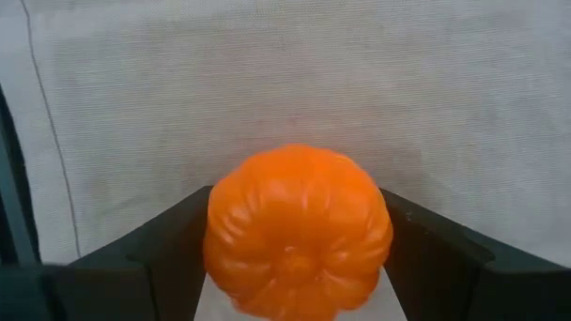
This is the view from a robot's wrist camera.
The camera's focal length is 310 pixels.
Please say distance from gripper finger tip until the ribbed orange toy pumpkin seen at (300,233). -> 3.4 cm from the fingertips.
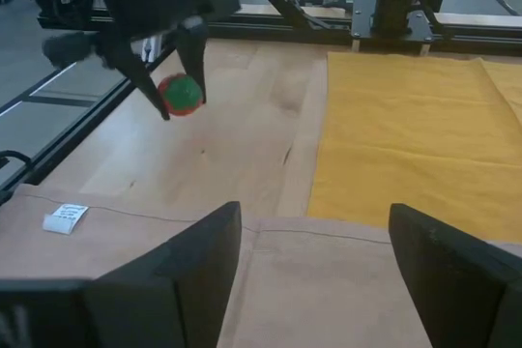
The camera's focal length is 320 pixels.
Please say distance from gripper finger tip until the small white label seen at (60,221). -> 24.9 cm from the fingertips.
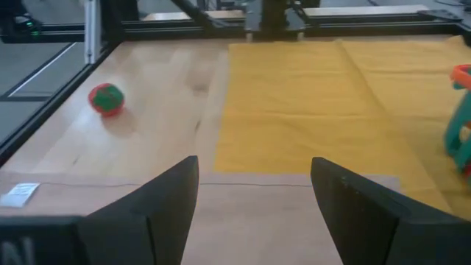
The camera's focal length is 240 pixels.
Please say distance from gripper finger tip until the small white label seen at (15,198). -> 28.1 cm from the fingertips.
